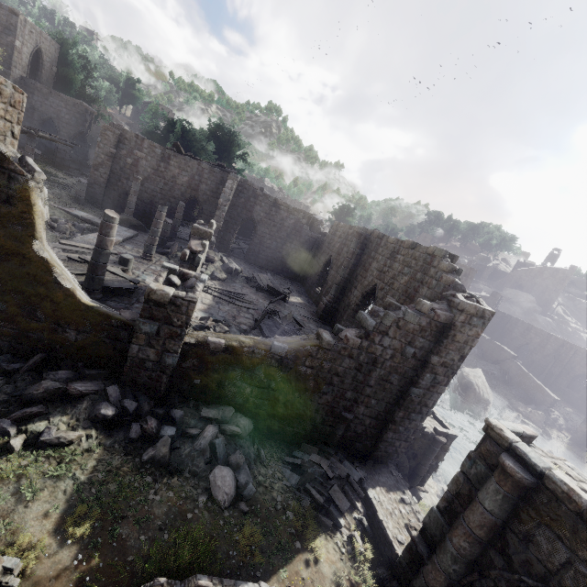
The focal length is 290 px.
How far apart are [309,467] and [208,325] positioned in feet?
20.6

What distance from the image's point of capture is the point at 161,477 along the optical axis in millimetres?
7535

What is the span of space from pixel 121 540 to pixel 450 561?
23.8ft

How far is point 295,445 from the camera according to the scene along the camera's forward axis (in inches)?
438

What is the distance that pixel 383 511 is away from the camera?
982cm

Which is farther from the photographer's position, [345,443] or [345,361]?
[345,443]

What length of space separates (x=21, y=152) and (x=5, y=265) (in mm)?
28222

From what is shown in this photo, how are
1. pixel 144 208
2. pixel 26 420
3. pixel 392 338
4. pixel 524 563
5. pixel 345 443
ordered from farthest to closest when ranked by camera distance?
pixel 144 208
pixel 345 443
pixel 392 338
pixel 26 420
pixel 524 563

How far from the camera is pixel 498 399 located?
109 ft

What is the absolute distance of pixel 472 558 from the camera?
21.5 feet

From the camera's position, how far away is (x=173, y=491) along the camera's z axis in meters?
7.34

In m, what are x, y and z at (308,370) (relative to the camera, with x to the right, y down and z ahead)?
(0.53, 2.69, 10.31)

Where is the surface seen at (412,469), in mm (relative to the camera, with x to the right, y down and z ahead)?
(5166, 7639, 12766)

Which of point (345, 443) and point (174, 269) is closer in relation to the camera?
point (174, 269)

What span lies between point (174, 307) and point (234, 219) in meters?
20.1

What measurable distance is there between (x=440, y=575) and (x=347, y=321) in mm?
12051

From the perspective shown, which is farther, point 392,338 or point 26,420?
point 392,338

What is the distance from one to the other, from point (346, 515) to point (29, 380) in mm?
10077

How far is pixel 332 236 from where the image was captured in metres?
25.4

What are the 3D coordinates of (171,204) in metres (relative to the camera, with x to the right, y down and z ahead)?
(-10.76, -7.77, 25.78)

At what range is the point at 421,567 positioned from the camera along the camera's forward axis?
7445 millimetres

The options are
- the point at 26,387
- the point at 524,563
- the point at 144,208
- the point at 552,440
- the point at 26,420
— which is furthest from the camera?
the point at 552,440

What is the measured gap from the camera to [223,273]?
66.2 feet
